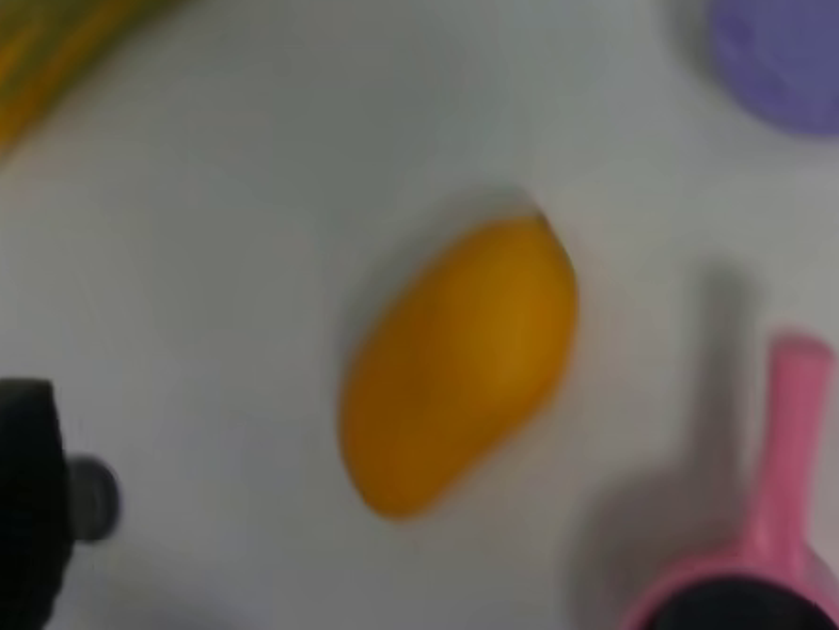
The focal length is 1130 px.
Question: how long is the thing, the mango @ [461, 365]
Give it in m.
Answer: approx. 0.115 metres

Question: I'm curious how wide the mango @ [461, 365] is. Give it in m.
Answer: approx. 0.066 metres

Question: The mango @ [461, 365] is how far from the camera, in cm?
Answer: approx. 39.5 centimetres

